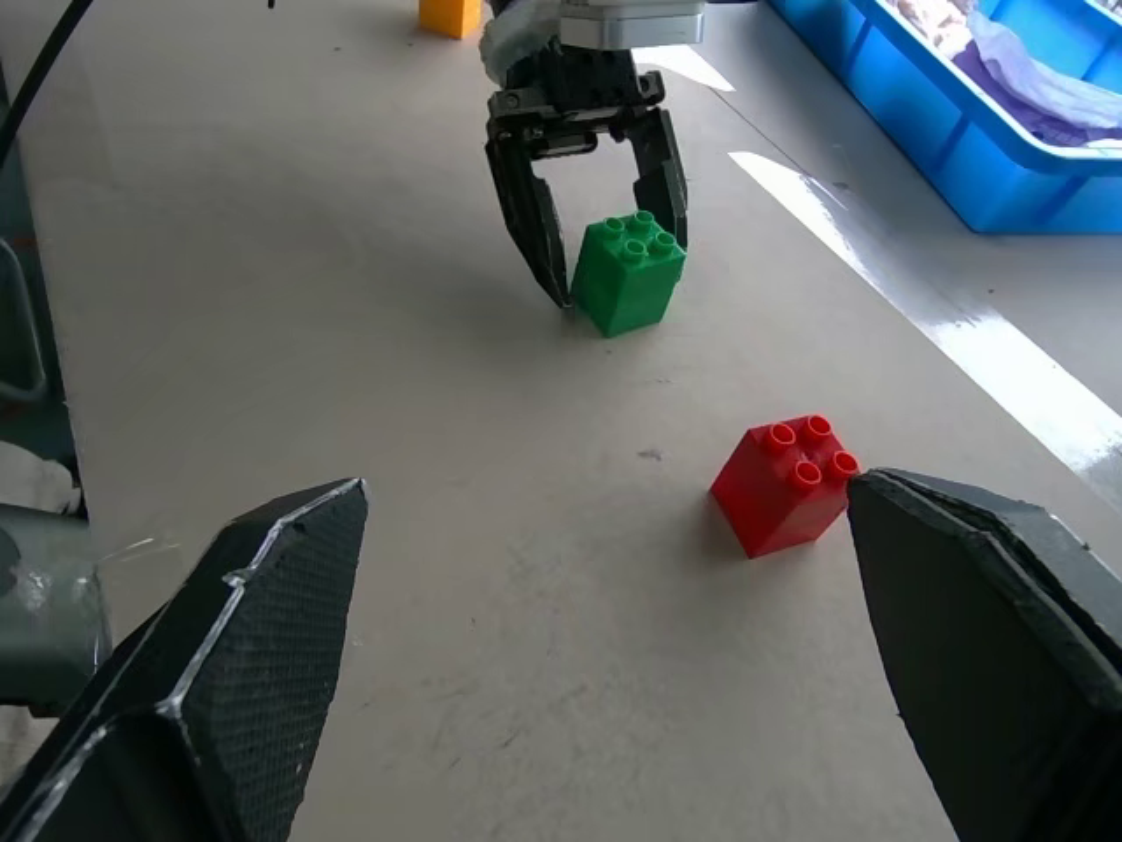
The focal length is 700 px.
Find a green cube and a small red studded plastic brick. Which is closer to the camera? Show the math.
Green cube: at (628, 267), depth ≈ 26.9 cm
Small red studded plastic brick: at (781, 483), depth ≈ 21.3 cm
Compare the depths: 21.3 < 26.9
Closer: small red studded plastic brick
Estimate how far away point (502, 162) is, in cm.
27.5
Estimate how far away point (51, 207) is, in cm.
28.1
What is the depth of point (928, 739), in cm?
7.8
